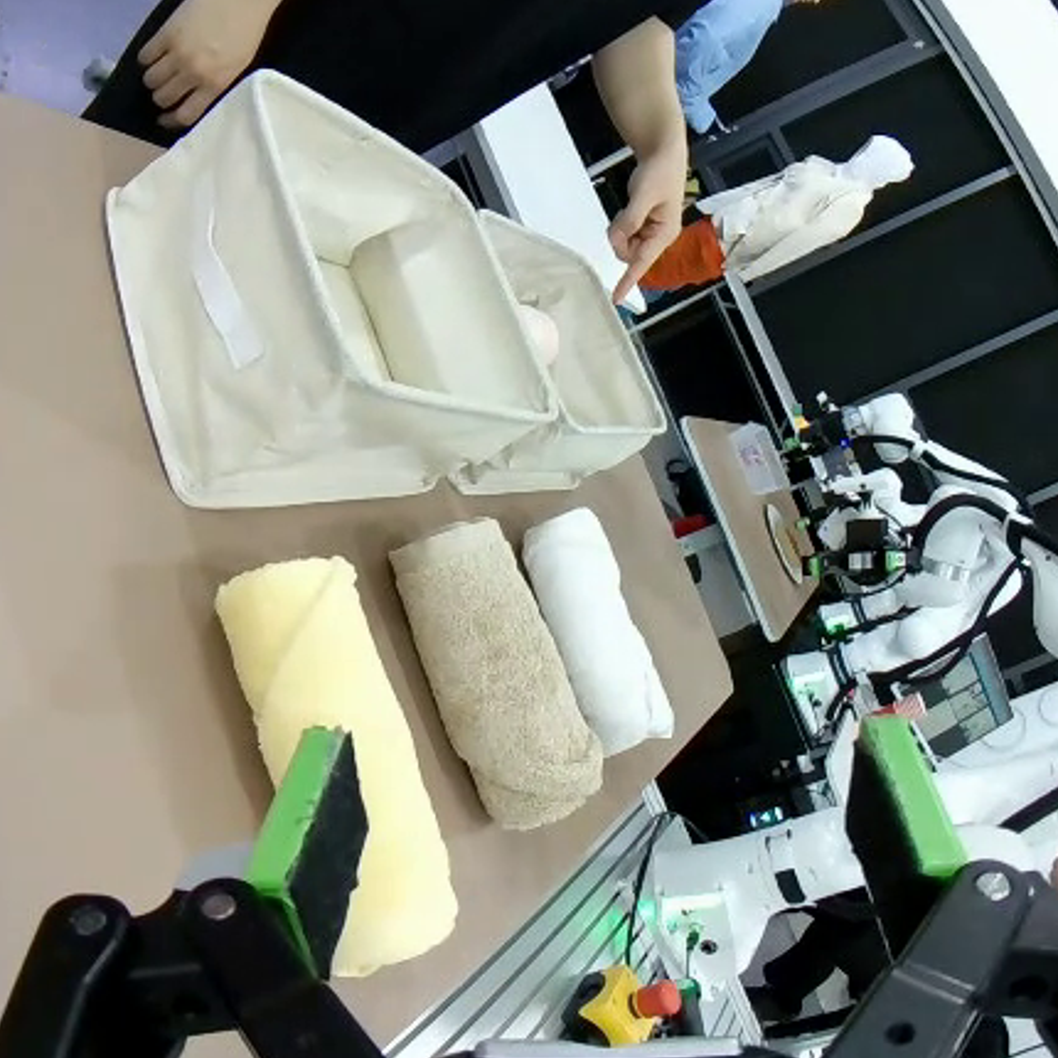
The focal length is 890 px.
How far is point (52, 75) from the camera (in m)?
1.45
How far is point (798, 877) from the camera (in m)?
1.00
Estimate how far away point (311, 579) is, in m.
0.43
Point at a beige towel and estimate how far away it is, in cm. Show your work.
Position in the image: (517, 729)
Endpoints: (433, 536), (558, 817)
Apparent size = sqrt((558 - 433)^2 + (817 - 536)^2) = 308 px
Actual size: about 20.2 cm
Depth = focal length * actual size / apparent size = 890 * 20.2 / 308 = 58.4 cm
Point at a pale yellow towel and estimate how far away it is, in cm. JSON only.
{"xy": [306, 655], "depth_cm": 41.8}
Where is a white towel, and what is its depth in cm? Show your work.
Position in the image: (567, 554)
Endpoints: (554, 520), (636, 741)
Apparent size = sqrt((636 - 554)^2 + (741 - 520)^2) = 236 px
Actual size: about 20.7 cm
Depth = focal length * actual size / apparent size = 890 * 20.7 / 236 = 78.1 cm
